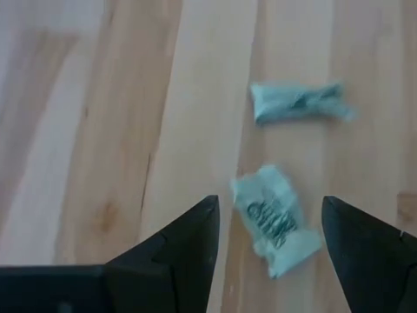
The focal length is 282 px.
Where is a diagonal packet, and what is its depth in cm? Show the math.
Location: (272, 217)
Edges: (249, 174), (298, 263)
Span in the image = sqrt((298 - 249)^2 + (263 - 174)^2) = 102 px
Real span ≈ 4.9 cm
Distance from the camera = focal length * real span / span in the image = 282 * 4.9 / 102 = 13.5 cm
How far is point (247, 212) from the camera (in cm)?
14.0
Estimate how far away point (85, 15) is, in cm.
15.6
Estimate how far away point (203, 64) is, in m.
0.158
